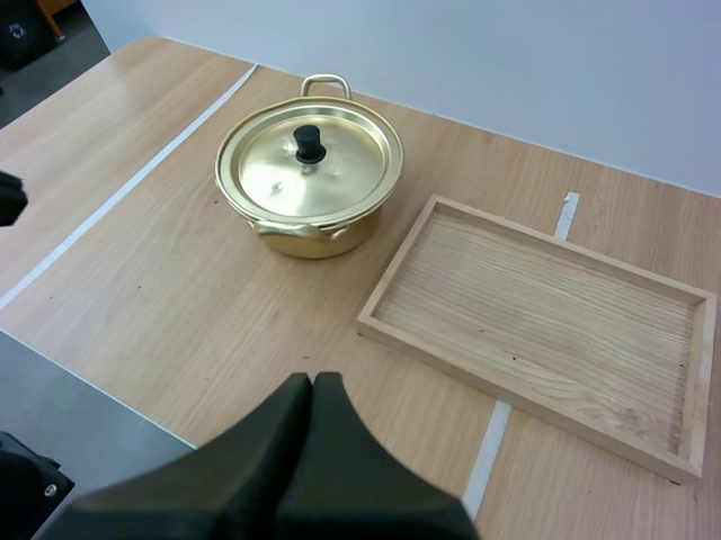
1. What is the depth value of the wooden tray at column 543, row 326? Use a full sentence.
In this image, the depth of the wooden tray at column 543, row 326 is roughly 36.7 centimeters.
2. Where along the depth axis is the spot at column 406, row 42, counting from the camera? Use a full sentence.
The camera is separated from the spot at column 406, row 42 by 48.6 centimeters.
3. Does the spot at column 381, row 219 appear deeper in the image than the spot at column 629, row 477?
yes
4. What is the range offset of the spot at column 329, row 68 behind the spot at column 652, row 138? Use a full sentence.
Relative to the spot at column 652, row 138, the spot at column 329, row 68 is further back by 12.3 centimeters.
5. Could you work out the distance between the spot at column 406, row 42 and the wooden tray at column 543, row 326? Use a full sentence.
The distance separating the spot at column 406, row 42 and the wooden tray at column 543, row 326 is roughly 34.4 centimeters.
